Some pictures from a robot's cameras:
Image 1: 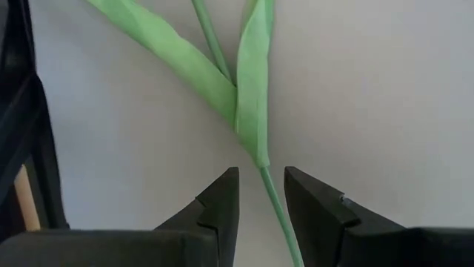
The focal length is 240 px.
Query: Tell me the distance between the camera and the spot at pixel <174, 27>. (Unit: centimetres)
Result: 10.0 centimeters
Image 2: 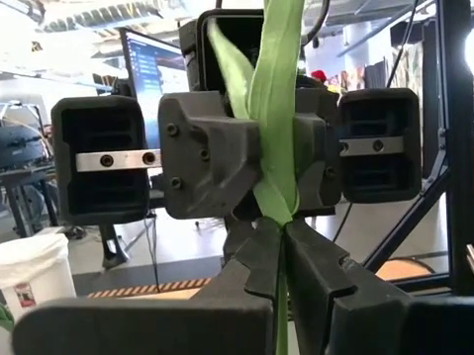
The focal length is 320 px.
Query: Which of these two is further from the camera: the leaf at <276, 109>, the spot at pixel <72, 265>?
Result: the spot at pixel <72, 265>
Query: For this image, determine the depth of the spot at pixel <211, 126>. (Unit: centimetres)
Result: 11.9 centimeters
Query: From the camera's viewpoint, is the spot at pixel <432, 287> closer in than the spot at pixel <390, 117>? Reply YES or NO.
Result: NO
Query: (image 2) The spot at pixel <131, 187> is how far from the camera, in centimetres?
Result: 16.7 centimeters
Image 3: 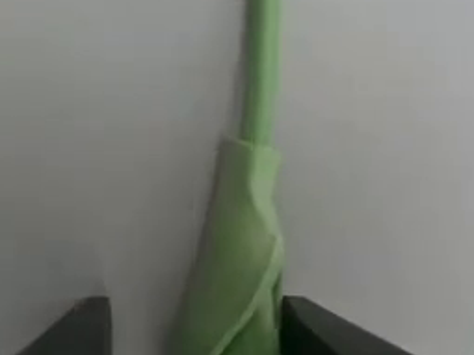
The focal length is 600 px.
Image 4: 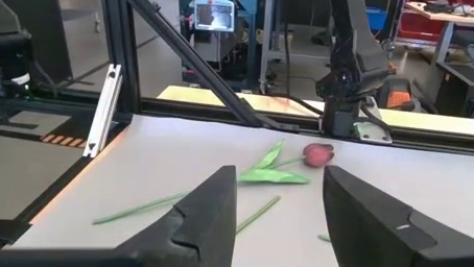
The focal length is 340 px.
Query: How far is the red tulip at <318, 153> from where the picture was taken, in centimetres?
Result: 48.4 centimeters
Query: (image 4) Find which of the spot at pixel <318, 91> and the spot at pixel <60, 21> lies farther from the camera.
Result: the spot at pixel <60, 21>
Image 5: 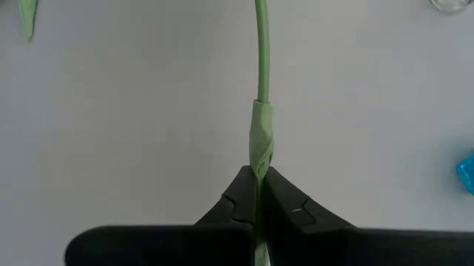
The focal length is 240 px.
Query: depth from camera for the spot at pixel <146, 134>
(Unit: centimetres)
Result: 23.7 centimeters
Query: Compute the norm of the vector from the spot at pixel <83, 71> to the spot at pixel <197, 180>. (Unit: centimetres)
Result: 15.1 centimeters
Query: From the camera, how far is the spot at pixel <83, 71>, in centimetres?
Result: 22.6 centimeters
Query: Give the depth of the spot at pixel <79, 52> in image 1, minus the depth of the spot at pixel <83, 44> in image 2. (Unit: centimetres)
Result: -459.3 centimeters
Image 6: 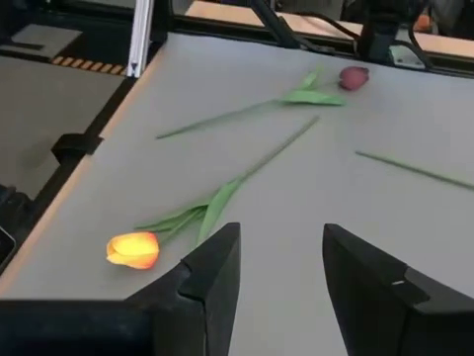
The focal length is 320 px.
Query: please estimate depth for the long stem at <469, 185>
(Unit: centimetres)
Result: 36.7 centimeters
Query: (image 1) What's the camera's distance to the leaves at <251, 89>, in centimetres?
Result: 10.3 centimeters
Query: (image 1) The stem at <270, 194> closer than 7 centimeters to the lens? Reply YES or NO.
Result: NO
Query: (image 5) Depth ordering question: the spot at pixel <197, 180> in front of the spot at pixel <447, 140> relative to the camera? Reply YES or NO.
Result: YES
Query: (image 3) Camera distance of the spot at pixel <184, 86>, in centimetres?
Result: 11.1 centimeters
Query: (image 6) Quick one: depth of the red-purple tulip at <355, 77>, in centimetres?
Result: 46.5 centimeters
